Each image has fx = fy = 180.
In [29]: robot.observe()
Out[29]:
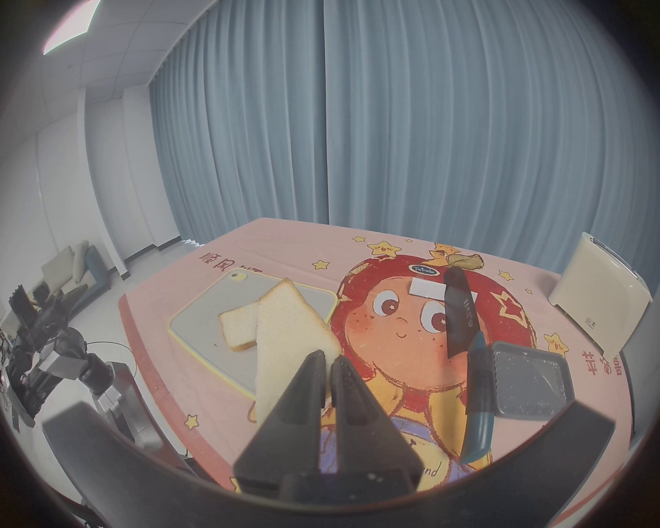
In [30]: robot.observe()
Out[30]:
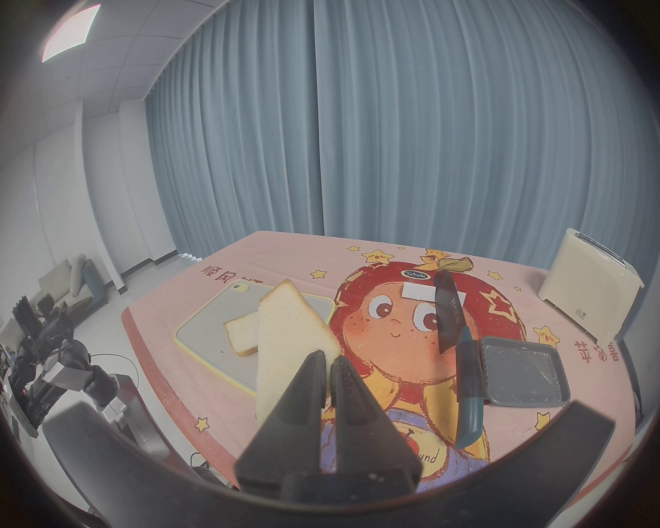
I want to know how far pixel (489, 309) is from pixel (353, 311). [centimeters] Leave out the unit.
26.0

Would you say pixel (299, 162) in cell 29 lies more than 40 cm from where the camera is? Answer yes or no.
Yes.

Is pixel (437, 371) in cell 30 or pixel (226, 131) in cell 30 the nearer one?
pixel (437, 371) in cell 30

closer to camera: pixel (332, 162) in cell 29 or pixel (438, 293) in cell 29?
pixel (438, 293) in cell 29

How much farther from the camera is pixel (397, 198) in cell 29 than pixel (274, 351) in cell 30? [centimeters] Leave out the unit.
80.1

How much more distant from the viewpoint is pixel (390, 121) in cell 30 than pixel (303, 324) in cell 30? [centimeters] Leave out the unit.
62.0

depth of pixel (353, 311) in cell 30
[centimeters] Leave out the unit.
29.9

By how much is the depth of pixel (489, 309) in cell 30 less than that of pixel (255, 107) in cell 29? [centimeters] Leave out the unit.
68.5

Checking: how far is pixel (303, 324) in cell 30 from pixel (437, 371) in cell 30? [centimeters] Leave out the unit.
20.3

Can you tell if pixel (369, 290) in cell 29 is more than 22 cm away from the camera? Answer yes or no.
Yes.

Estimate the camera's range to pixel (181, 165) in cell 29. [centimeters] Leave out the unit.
162.7

